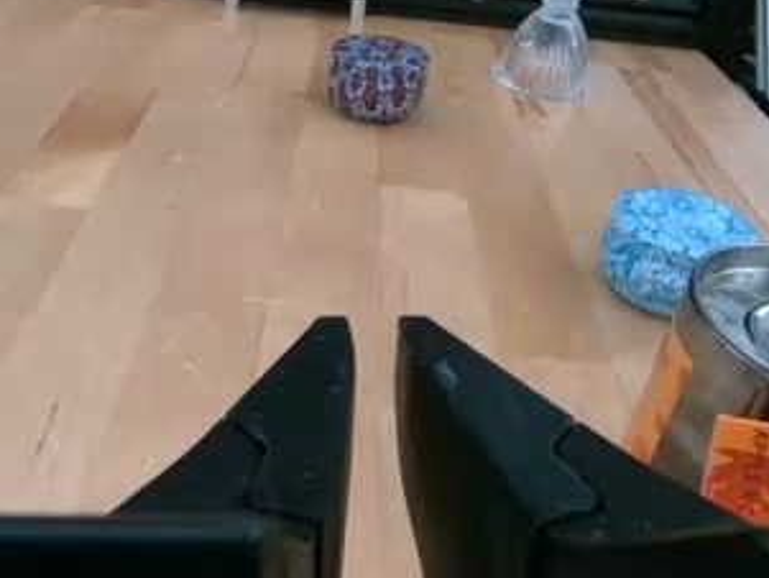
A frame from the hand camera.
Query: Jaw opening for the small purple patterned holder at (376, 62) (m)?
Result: 0.060 meters
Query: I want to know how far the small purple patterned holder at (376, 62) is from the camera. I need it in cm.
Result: 50.7 centimeters
